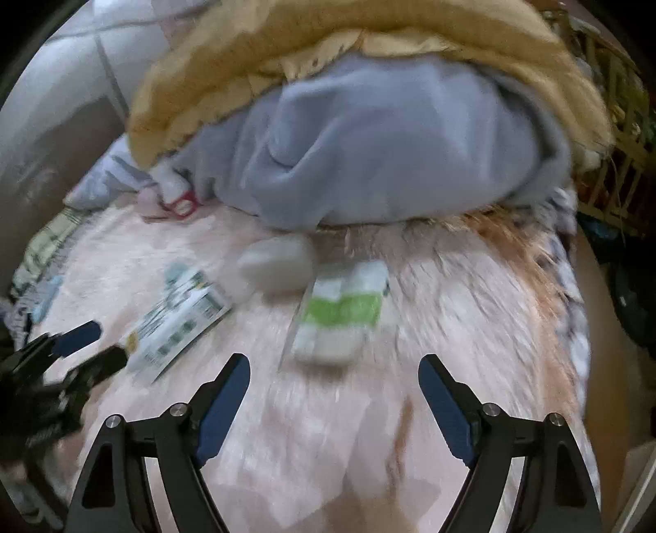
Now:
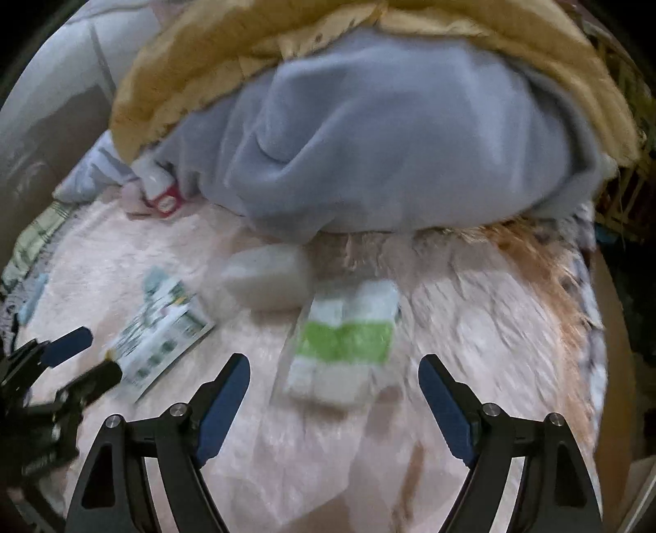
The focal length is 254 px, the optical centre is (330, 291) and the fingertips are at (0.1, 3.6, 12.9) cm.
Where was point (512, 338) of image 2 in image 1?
[489, 307]
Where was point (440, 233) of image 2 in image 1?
[425, 223]
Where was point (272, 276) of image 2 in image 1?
[282, 261]
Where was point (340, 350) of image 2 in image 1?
[339, 319]
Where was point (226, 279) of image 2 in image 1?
[241, 266]
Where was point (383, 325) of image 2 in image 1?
[374, 296]
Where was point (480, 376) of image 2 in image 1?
[460, 341]
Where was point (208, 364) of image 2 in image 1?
[223, 344]
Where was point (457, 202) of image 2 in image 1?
[434, 194]
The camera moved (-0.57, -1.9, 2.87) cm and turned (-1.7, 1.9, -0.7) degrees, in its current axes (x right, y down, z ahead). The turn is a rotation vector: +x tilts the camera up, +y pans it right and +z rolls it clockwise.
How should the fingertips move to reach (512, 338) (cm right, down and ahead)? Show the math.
Same point in image 1: (489, 307)
Lens distortion: too large to triangulate
Depth by eye ≈ 11.5 cm
Right of the camera ≈ 10.3 cm
Down from the camera ≈ 2.7 cm
From the fingertips = (right, down, depth) - fingertips = (10.3, 2.7, 11.5) - (0.1, 3.6, 12.9) = (10.2, -0.9, -1.4) cm
Between the fingers? no
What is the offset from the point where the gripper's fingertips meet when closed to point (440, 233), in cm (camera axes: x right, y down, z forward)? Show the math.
Same point in image 1: (425, 223)
Lens distortion: small
With the camera's turn undone = (425, 223) rotated by (1.7, -1.9, 0.7) degrees = (417, 217)
Parallax in x = 417 - 440 = -23 px
Pixels from centre = 417 - 330 = 87 px
Depth = (focal length × move right - pixels from centre × move ahead) / parallax = (254 × (-0.57) - 87 × 2.87) / (-23) = (-144.78 - 249.69) / (-23) = -394.47 / (-23) = 17.2 cm
Right of the camera ≈ 8.2 cm
Down from the camera ≈ -4.3 cm
From the fingertips = (right, down, depth) - fingertips = (8.2, -4.3, 17.2) - (0.1, 3.6, 12.9) = (8.1, -7.9, 4.3) cm
Between the fingers? no
